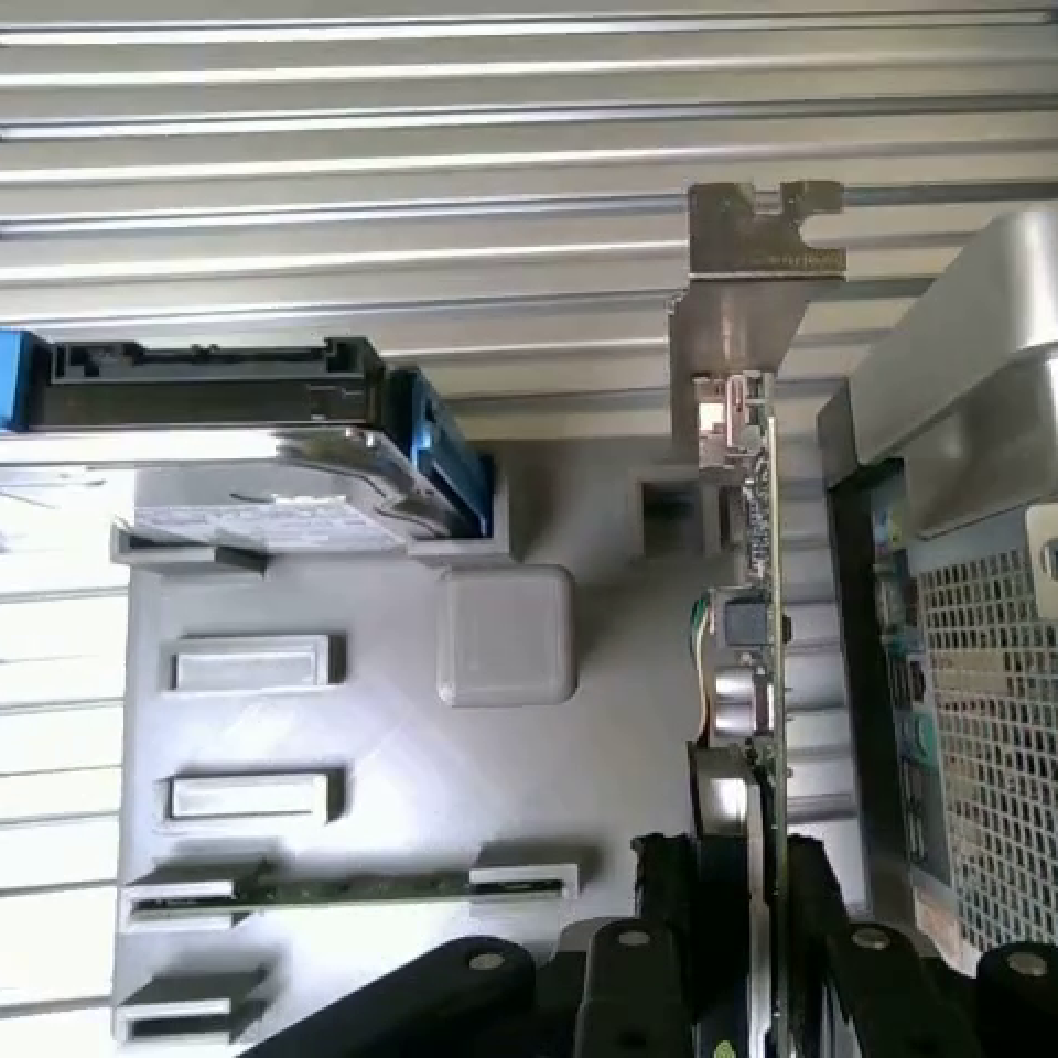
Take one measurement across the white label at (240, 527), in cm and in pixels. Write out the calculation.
Real size ~ 7.0 cm
Edge pixels: (135, 531), (378, 523)
Apparent size = sqrt((378 - 135)**2 + (531 - 523)**2) = 243 px
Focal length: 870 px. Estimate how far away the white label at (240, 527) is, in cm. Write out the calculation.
Distance = focal length * real size / apparent size = 870 * 7.0 / 243 = 25.1 cm
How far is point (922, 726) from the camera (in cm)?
28.4
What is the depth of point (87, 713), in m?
0.313
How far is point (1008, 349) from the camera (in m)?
0.179
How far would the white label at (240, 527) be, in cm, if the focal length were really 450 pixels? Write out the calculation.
Distance = focal length * real size / apparent size = 450 * 7.0 / 243 = 13.0 cm
